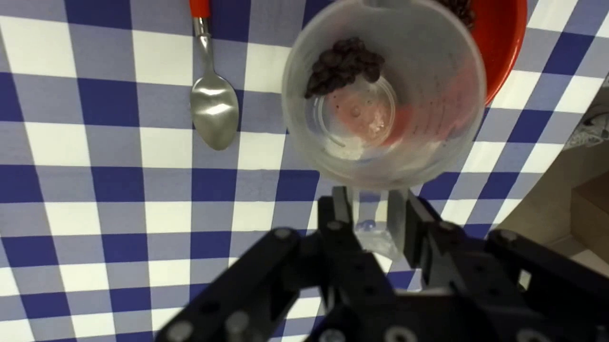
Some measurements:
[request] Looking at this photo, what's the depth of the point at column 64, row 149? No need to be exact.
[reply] 30 centimeters
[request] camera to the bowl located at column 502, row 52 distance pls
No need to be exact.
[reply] 29 centimeters
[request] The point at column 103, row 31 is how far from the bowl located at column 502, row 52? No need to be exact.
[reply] 31 centimeters
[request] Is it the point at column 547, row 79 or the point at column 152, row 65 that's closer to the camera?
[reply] The point at column 152, row 65
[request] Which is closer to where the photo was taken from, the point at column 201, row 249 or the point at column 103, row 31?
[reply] The point at column 103, row 31
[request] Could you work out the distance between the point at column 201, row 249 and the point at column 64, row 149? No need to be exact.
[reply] 17 centimeters
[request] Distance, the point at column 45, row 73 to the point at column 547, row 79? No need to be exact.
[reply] 47 centimeters
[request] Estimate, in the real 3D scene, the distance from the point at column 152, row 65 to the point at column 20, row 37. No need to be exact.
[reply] 9 centimeters
